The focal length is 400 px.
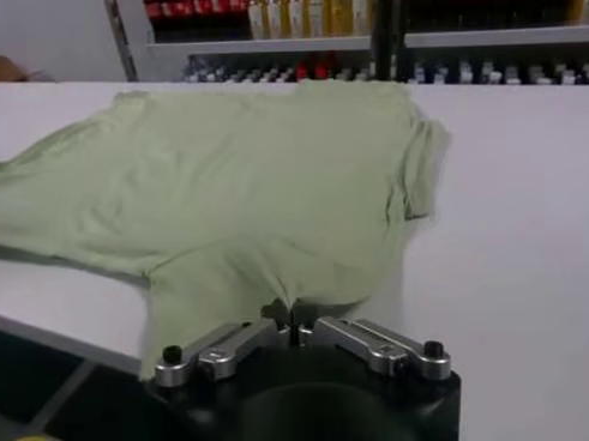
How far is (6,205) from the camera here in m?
0.443

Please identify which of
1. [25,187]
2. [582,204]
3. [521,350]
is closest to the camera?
[521,350]

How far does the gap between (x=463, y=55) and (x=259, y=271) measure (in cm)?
141.3

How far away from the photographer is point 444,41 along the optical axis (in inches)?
47.57

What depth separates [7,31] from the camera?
2.418 metres

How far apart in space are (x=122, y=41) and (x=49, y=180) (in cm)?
121.3

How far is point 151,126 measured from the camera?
1.972 ft

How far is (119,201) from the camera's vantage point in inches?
17.24

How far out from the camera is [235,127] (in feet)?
1.879

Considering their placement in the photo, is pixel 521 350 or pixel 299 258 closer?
pixel 521 350

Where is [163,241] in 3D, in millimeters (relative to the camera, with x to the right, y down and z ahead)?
(-125, 20, 374)

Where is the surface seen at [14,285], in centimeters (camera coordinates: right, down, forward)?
(-25.8, 6.0, 35.3)

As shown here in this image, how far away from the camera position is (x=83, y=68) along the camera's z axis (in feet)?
7.953

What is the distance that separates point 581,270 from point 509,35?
3.553 ft

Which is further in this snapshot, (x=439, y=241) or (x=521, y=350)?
(x=439, y=241)

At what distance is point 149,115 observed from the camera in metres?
0.627

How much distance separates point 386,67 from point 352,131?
83.2cm

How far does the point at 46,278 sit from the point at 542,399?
1.307 ft

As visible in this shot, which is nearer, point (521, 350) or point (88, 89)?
point (521, 350)

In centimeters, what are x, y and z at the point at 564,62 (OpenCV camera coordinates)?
(87.4, -51.1, 131.8)

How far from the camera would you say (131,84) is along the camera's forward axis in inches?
33.05

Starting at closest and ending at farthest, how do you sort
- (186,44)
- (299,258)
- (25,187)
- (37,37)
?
(299,258) < (25,187) < (186,44) < (37,37)

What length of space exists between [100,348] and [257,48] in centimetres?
131.6
